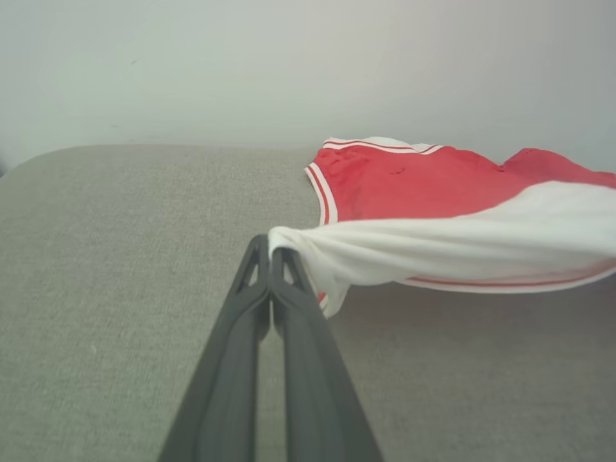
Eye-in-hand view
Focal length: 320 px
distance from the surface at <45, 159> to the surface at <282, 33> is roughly 356 mm
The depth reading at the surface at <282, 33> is 444 mm.
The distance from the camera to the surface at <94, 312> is 202 mm.
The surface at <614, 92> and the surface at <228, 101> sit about 647 mm from each other.
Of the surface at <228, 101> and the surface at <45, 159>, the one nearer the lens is the surface at <45, 159>.
